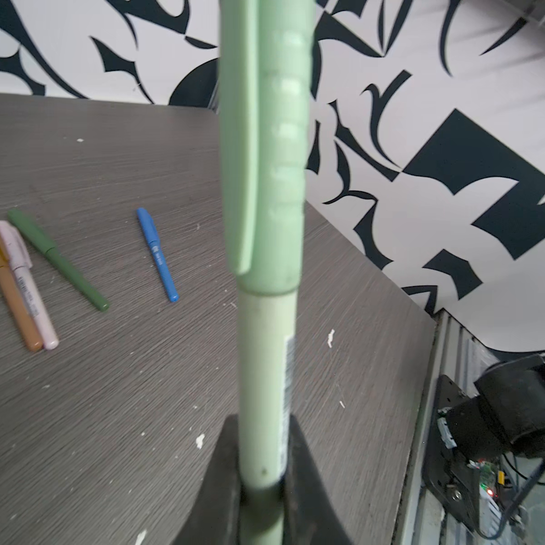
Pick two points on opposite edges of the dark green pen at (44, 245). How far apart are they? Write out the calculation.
Physical span ≈ 14.1 cm
Edges: (10, 209), (106, 309)
Span in pixels = √((106 - 10)² + (309 - 209)²) = 139 px
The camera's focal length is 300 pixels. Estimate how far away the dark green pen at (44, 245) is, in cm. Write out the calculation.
Depth = focal length × physical span / span in pixels = 300 × 14.1 / 139 = 30.4 cm
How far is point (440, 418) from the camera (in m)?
0.420
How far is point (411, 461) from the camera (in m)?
0.374
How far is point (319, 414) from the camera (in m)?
0.347
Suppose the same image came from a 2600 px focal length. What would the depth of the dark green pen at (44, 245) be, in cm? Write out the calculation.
Depth = focal length × physical span / span in pixels = 2600 × 14.1 / 139 = 263.7 cm
